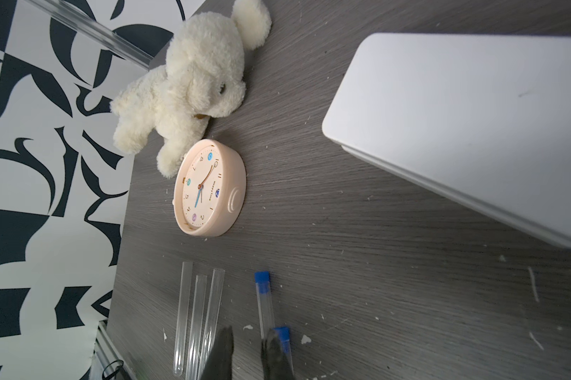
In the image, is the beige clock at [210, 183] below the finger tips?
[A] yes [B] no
B
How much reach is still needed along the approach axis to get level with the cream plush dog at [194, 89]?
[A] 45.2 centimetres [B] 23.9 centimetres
B
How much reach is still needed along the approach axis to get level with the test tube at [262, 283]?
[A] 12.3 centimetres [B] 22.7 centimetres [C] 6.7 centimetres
A
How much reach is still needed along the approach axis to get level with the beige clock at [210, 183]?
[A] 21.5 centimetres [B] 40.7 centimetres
A
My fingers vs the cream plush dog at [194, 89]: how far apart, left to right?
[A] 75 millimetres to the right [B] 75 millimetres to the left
B
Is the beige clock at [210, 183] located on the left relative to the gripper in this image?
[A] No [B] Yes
B
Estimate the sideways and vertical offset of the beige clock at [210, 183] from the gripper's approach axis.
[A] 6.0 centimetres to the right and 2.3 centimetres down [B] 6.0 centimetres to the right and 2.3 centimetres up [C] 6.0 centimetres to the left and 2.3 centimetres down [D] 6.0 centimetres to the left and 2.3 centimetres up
C
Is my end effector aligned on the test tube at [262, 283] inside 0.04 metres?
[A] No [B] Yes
A
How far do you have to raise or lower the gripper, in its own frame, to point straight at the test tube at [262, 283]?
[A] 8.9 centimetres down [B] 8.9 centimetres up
A
